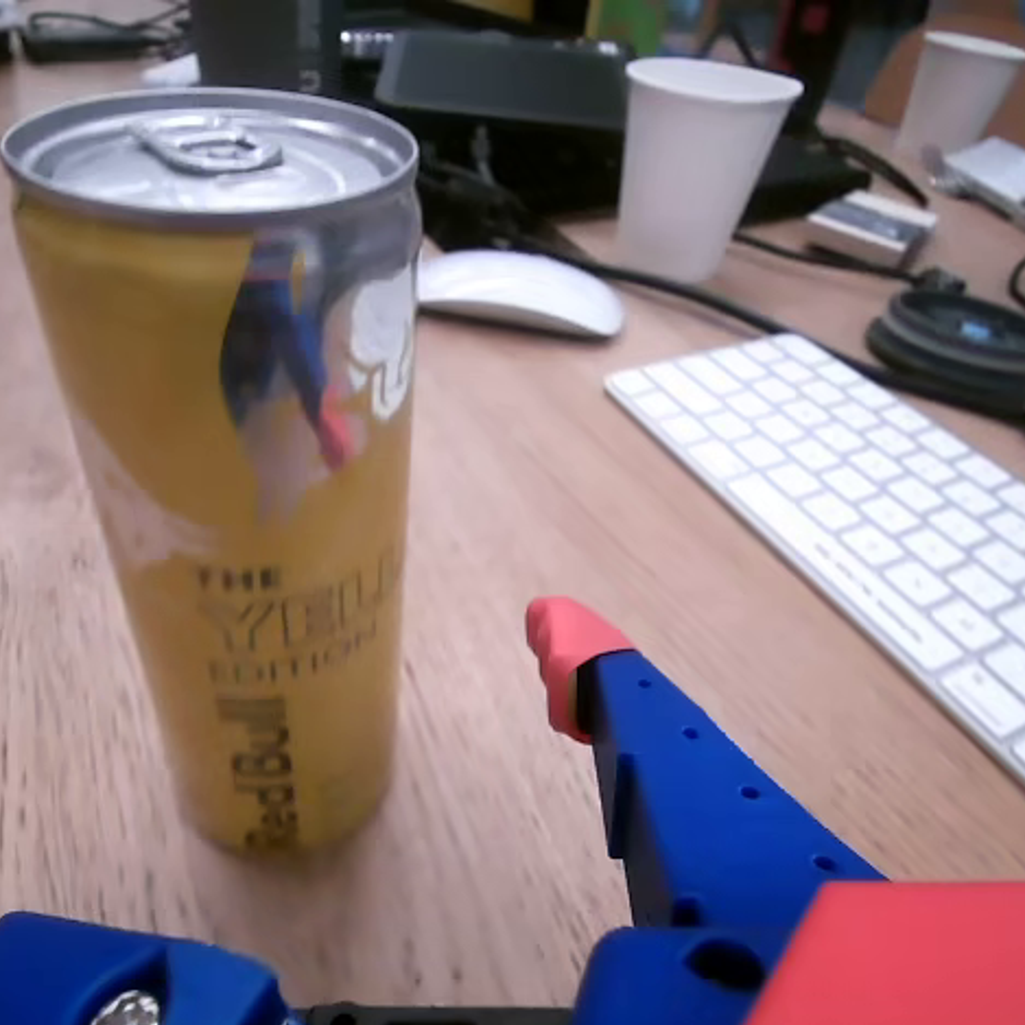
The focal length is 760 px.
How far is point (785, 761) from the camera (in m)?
0.21
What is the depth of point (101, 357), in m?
0.10
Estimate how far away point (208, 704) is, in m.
0.15
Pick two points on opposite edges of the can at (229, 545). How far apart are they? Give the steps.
Real size ≈ 15.3 cm
Edges: (206, 87), (245, 851)
Size in the image = √((245 - 206)² + (851 - 87)²) = 765 px
